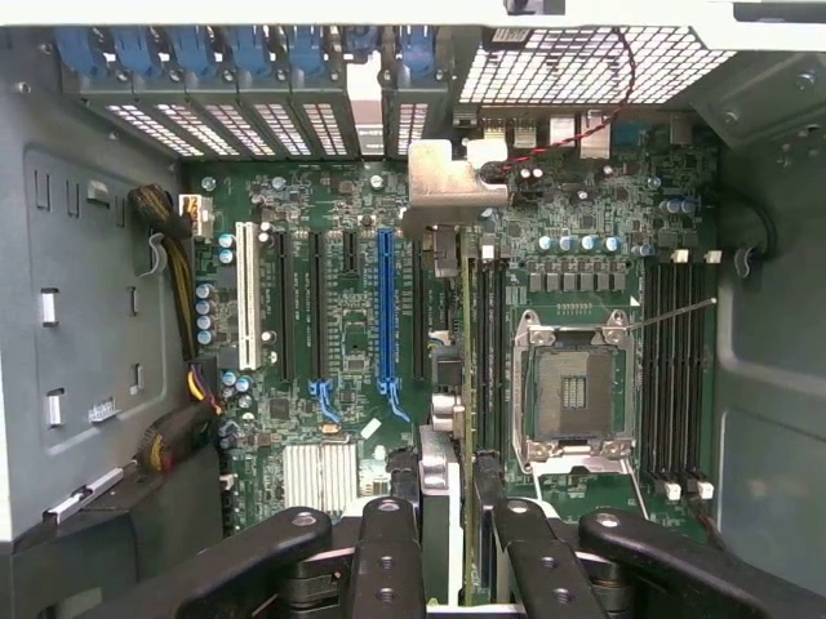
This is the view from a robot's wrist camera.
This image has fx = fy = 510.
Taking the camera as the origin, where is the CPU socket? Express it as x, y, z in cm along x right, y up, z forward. (9.9, -3.4, 31.3)
